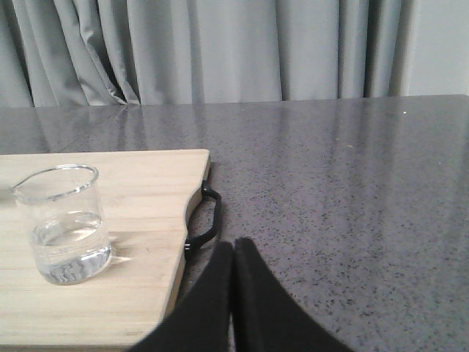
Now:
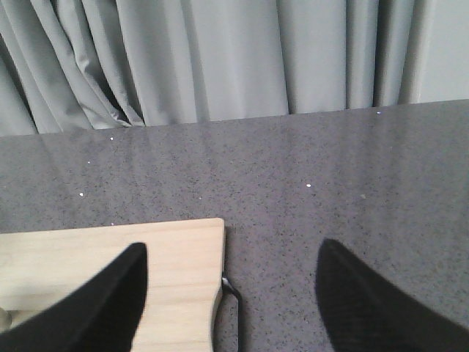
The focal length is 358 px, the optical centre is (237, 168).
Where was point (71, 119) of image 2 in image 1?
[68, 93]
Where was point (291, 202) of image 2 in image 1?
[278, 150]
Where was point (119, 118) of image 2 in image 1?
[115, 94]
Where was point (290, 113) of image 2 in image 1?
[283, 100]
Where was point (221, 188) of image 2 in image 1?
[210, 141]
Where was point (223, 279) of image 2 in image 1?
[203, 186]
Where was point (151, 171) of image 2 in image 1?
[141, 130]
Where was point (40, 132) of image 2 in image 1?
[36, 105]
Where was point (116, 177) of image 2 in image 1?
[105, 133]
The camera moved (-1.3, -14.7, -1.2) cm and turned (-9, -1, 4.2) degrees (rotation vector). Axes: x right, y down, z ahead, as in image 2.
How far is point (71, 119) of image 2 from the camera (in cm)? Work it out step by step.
Match in image 1: (68, 93)
Lens distortion: small
With the camera's turn undone = (68, 93) rotated by (9, 1, -4.2) degrees = (61, 46)
Parallax in y = 46 − 119 = -73 px
Pixels from centre = 46 − 168 = -122 px
Depth = (focal length × move down − pixels from centre × move ahead) ÷ parallax = (358 × (-14.7) − (-122) × (-1.2)) ÷ (-73) = (-5262.6 − 146.4) ÷ (-73) = -5409 ÷ (-73) = 74.1 cm
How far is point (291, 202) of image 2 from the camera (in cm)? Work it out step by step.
Match in image 1: (278, 150)
Lens distortion: small
With the camera's turn undone = (278, 150) rotated by (9, 1, -4.2) degrees = (282, 89)
Parallax in y = 89 − 202 = -113 px
Pixels from centre = 89 − 168 = -79 px
Depth = (focal length × move down − pixels from centre × move ahead) ÷ parallax = (358 × (-14.7) − (-79) × (-1.2)) ÷ (-113) = (-5262.6 − 94.8) ÷ (-113) = -5357.4 ÷ (-113) = 47.4 cm
